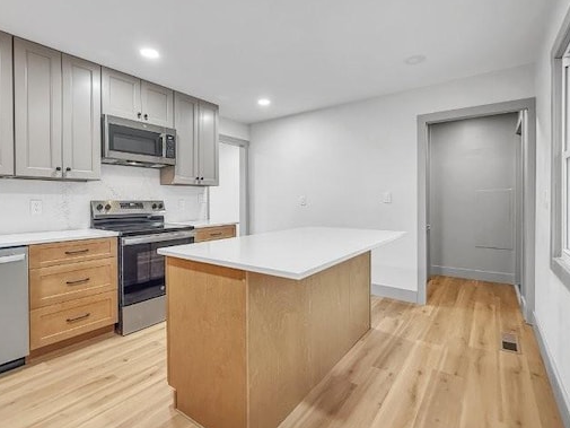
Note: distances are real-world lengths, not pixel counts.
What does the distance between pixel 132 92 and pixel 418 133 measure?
300 centimetres

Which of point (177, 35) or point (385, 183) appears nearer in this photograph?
point (177, 35)

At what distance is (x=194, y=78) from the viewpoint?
318cm

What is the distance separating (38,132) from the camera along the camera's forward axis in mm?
2451

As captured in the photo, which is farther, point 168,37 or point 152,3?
point 168,37

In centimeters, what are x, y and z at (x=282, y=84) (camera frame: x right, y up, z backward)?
(-3, 138, -338)

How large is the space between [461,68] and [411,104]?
0.63 m

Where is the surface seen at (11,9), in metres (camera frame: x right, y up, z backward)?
(-1.75, 1.31, -1.97)

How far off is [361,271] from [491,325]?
136 centimetres

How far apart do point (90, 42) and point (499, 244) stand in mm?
5077

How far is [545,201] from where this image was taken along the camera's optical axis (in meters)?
2.39

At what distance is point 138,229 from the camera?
2858mm

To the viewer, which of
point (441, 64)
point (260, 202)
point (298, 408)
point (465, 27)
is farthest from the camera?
point (260, 202)

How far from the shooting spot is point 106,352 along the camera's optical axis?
2445 mm

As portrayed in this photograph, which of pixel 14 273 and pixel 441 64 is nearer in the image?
pixel 14 273

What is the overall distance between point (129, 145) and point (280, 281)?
2248 millimetres

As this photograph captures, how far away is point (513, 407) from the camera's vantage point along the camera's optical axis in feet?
6.07

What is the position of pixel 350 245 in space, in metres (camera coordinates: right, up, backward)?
(0.37, -0.18, -1.86)

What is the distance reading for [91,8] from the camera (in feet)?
6.51

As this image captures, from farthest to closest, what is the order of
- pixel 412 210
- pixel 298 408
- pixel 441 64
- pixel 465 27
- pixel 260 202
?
pixel 260 202, pixel 412 210, pixel 441 64, pixel 465 27, pixel 298 408

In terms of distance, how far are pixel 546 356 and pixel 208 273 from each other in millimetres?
2302

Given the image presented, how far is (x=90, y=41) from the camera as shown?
7.83 feet

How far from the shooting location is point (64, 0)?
1901 millimetres
